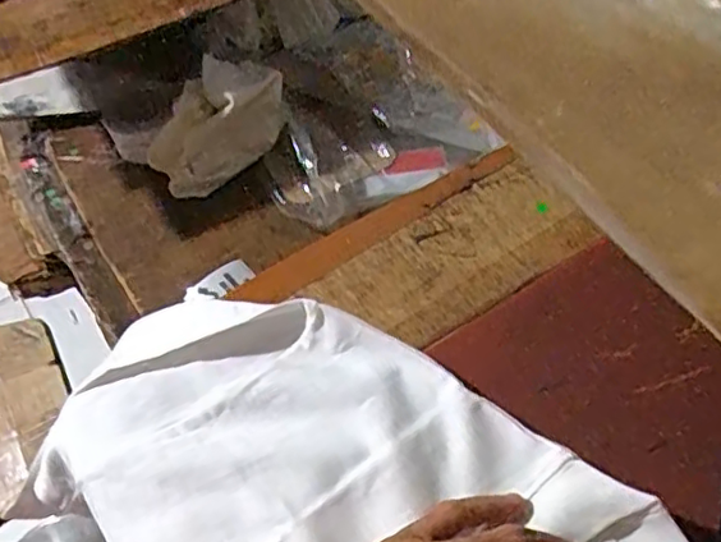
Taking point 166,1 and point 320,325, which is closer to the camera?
point 320,325

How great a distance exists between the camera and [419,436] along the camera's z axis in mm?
377

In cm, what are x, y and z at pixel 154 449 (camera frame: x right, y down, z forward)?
(-11.0, 9.5, 38.5)

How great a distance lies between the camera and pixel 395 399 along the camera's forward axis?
15.25 inches

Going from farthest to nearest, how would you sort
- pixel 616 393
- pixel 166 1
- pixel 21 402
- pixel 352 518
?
pixel 21 402 → pixel 166 1 → pixel 616 393 → pixel 352 518

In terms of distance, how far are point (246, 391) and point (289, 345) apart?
0.039 metres

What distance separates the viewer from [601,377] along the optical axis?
40.3cm

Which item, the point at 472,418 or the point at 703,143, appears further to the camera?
the point at 472,418

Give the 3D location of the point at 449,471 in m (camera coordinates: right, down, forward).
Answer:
(0.045, 0.102, 0.367)

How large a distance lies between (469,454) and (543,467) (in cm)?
3.7

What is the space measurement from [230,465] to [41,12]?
1.519 ft

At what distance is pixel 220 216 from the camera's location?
27.09 inches

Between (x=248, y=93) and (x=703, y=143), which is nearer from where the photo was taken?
(x=703, y=143)

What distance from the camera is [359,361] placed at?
0.404 metres

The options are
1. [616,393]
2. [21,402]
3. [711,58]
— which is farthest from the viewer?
[21,402]

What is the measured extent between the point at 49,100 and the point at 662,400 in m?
0.681

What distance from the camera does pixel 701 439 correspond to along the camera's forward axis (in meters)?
0.372

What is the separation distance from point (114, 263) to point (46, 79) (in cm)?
24.0

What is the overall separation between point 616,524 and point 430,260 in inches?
7.57

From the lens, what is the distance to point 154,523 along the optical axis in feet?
1.191

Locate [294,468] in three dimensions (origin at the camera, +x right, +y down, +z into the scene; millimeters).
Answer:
(-34, 101, 370)

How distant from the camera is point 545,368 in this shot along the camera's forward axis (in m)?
0.408

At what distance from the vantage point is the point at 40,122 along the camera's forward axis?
78.9 centimetres
